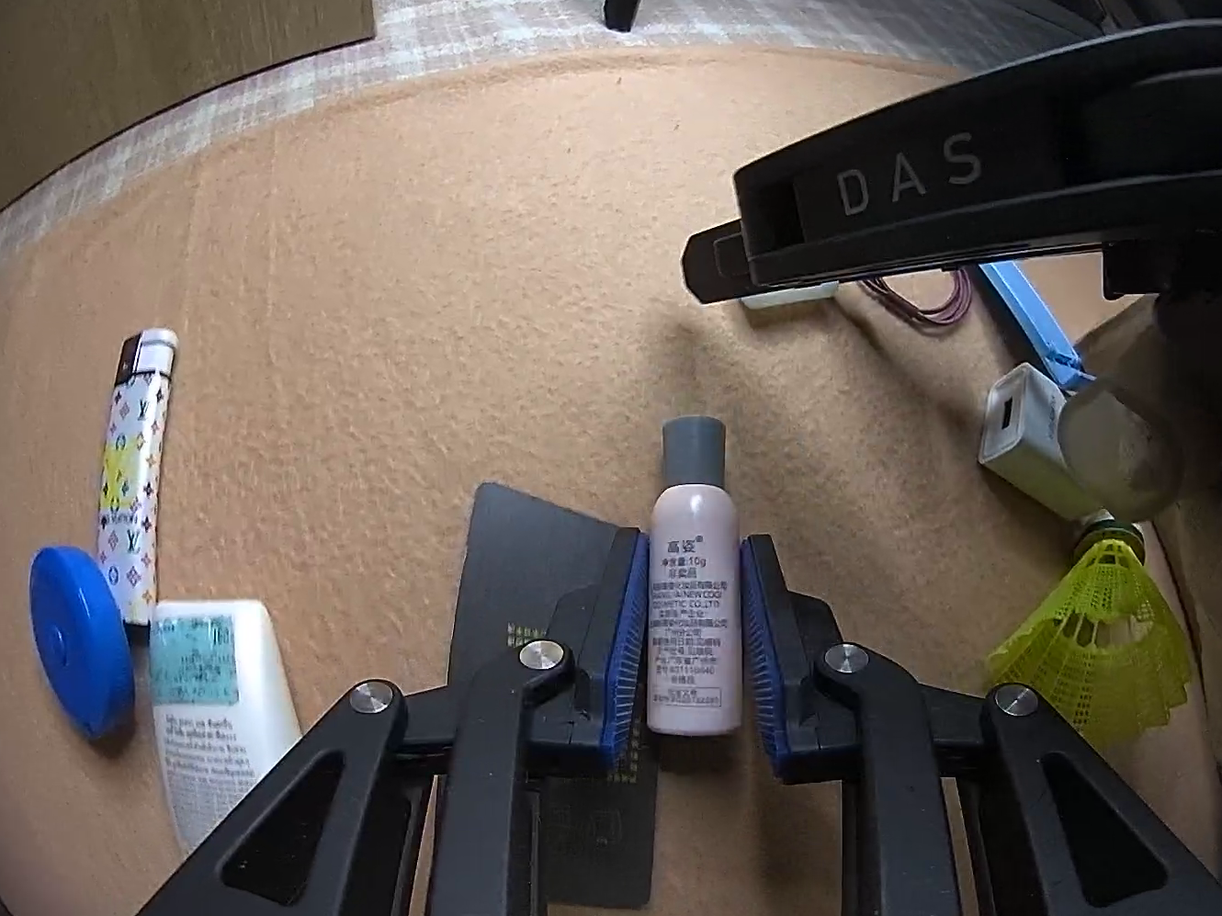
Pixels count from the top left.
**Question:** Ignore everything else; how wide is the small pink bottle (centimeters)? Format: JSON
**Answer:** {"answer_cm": 1.9}

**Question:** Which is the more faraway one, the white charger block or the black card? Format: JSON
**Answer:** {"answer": "white charger block"}

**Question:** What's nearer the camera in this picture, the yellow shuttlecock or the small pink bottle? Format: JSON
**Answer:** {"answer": "small pink bottle"}

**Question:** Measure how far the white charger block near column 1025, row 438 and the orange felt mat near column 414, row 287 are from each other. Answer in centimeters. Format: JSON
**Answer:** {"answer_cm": 18.4}

